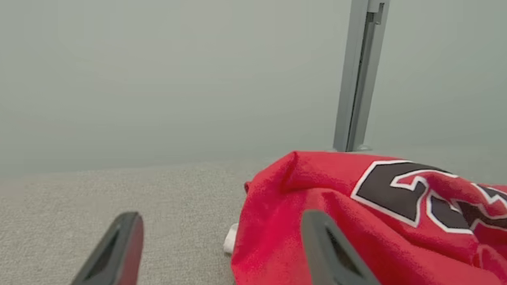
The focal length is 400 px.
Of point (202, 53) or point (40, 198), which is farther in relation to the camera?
point (202, 53)

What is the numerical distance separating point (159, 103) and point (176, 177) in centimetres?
32.5

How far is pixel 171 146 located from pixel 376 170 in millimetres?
546

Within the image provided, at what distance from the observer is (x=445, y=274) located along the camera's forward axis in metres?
0.200

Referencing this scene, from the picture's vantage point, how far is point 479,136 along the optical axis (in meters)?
0.841

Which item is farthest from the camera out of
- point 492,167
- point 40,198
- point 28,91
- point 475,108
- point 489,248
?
point 475,108

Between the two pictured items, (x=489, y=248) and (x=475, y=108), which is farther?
(x=475, y=108)

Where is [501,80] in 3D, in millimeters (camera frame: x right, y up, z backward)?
(478, 118, -804)

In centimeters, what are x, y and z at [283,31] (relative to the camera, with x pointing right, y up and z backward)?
(4.9, 18.5, -70.2)

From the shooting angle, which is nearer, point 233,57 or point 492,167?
point 492,167

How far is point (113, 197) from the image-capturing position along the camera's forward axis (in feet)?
1.234

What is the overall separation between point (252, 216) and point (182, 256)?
70 millimetres

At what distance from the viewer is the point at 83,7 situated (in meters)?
0.635

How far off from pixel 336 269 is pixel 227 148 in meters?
0.686

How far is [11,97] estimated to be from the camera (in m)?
0.663

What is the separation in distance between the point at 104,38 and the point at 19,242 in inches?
16.94

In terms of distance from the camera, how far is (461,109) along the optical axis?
81.8 cm

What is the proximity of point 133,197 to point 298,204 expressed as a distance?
0.187m

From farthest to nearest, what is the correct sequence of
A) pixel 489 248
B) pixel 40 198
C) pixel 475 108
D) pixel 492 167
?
pixel 475 108
pixel 492 167
pixel 40 198
pixel 489 248

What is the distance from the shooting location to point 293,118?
2.509 feet

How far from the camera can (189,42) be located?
68.2cm

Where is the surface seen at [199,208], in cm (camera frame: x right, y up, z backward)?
(-4.8, -5.9, -35.4)

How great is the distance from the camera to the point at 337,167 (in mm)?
251
